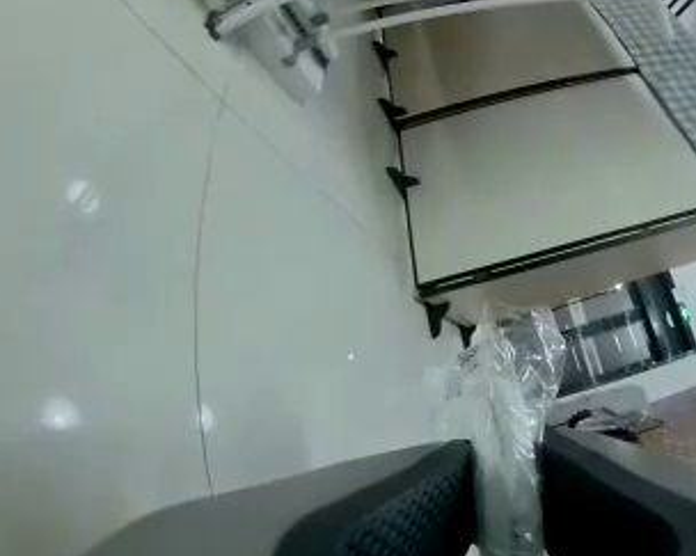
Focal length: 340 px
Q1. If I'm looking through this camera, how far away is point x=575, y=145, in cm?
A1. It's 115.3cm away.

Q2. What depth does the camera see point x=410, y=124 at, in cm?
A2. Point x=410, y=124 sits about 161.6cm away.

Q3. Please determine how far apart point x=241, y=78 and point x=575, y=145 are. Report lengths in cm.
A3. That's roughly 125.9cm.

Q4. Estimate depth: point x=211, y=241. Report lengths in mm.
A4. Its depth is about 499mm.

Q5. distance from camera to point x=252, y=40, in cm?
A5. Close to 63.7cm.

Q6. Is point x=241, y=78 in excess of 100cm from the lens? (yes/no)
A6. no

